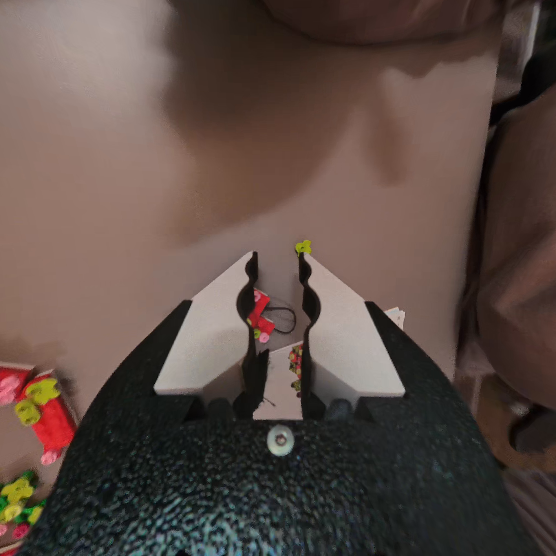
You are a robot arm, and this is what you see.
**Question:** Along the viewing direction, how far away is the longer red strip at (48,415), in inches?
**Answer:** 5.5 inches.

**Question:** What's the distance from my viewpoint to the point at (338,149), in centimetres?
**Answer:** 17.8 centimetres.

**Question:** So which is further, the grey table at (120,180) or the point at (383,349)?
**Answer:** The grey table at (120,180).

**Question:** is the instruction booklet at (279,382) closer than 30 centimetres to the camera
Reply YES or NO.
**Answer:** YES.

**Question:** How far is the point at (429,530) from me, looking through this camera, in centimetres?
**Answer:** 3.9 centimetres.

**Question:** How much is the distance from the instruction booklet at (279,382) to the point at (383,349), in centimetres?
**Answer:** 14.7 centimetres.

